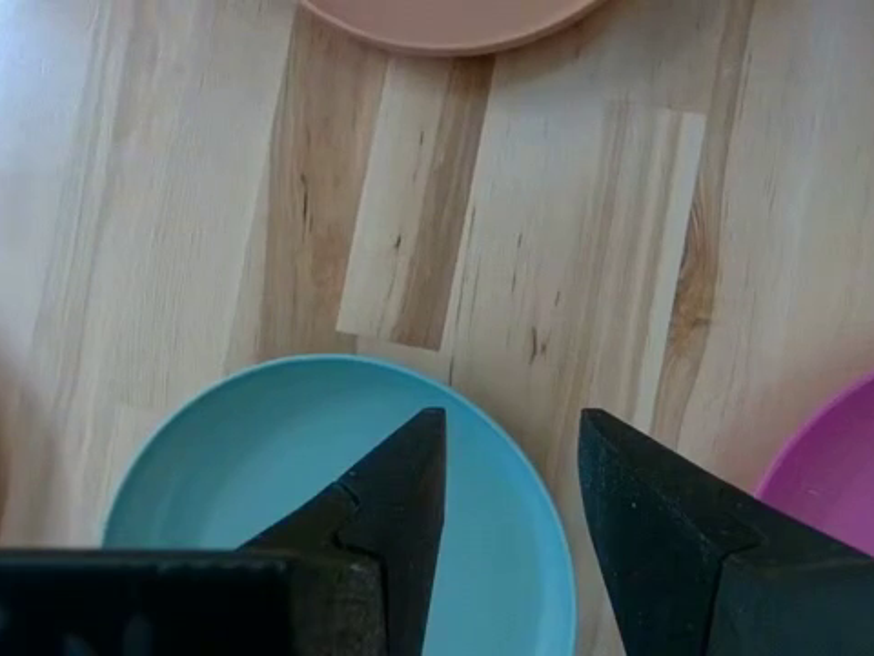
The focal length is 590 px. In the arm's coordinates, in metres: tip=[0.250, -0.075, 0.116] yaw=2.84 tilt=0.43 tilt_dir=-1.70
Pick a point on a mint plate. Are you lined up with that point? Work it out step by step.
Mint plate: at (284, 445)
Spot straight below the gripper: (518, 403)
Error right in the image: about -0.095 m
Error up in the image: about -0.017 m
Image right, in the arm's axes = (cos(yaw), sin(yaw)) = (cos(2.84), sin(2.84)) = (-0.955, 0.297)
Image up, in the arm's axes = (-sin(yaw), cos(yaw)) = (-0.297, -0.955)
Move = error right * image right + error up * image up = -0.095 * (-0.955, 0.297) + (-0.017) * (-0.297, -0.955) = (0.096, -0.012) m
Target = tip + move = (0.250, -0.075) + (0.096, -0.012) = (0.346, -0.087) m
Distance to move = sqrt(0.096^2 + (-0.012)^2) = 0.097 m
Lined up (within 0.02 m)? 0.097 >= 0.02, so no
